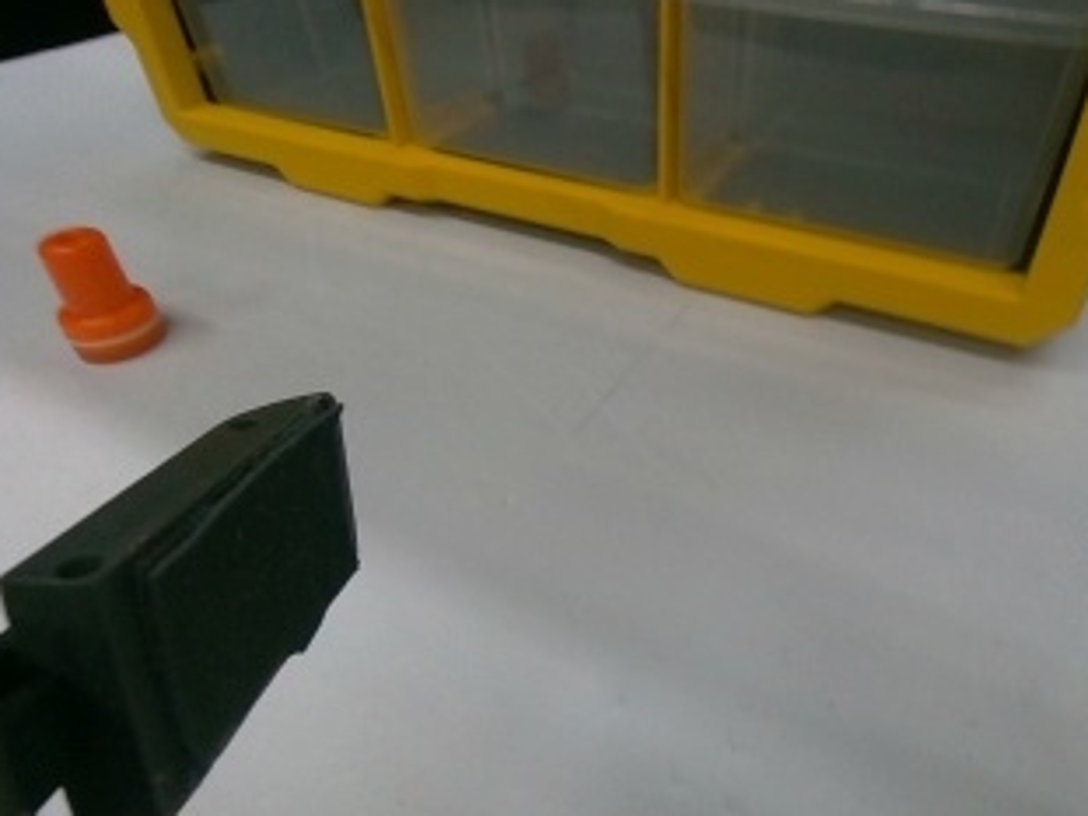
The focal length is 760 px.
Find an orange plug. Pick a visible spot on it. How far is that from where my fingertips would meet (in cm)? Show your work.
Where the fingertips would meet: pixel (719, 443), depth ≈ 11.2 cm
Orange plug: pixel (113, 323), depth ≈ 23.1 cm
Forward = object depth - fingertip depth = 23.1 - 11.2 = 11.9 cm
Right of the fingertips ≈ -17.6 cm
Down from the fingertips ≈ -2.9 cm
Total distance = sqrt(forward^2 + right^2 + down^2) = sqrt(11.9^2 + (-17.6)^2 + (-2.9)^2) = 21.4 cm
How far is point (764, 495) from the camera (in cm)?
19.3
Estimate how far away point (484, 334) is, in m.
0.249
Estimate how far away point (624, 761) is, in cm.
14.0
